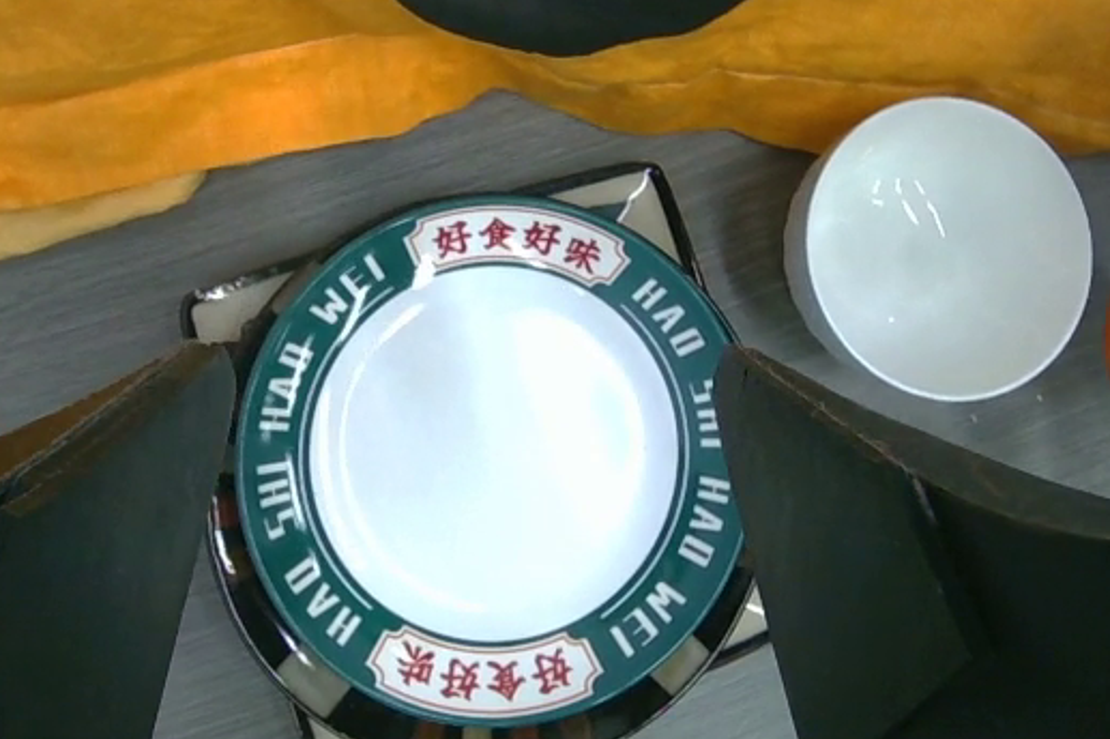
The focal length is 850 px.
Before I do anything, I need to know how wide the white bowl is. 12.1 centimeters
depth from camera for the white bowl 36.9 centimeters
